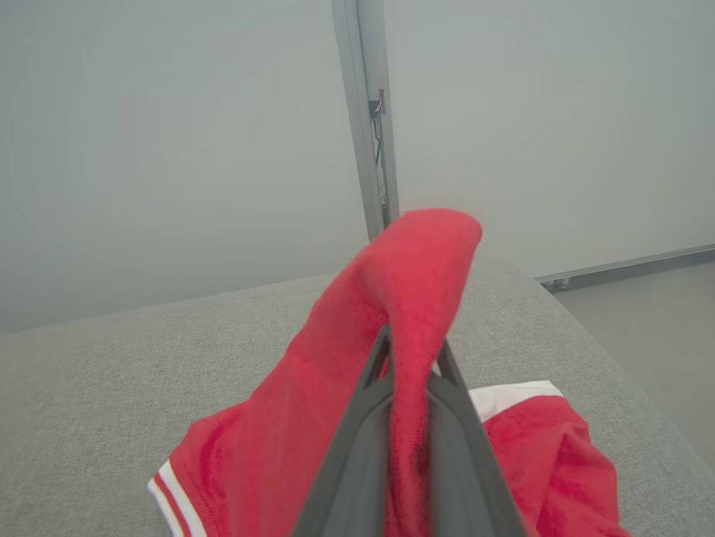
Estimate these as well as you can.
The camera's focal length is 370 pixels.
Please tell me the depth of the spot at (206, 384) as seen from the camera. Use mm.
about 311mm
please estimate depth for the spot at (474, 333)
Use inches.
about 12in
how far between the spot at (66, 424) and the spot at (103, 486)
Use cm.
about 9cm
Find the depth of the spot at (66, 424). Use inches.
about 12in
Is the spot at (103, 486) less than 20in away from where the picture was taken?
yep
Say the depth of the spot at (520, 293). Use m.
about 0.35m
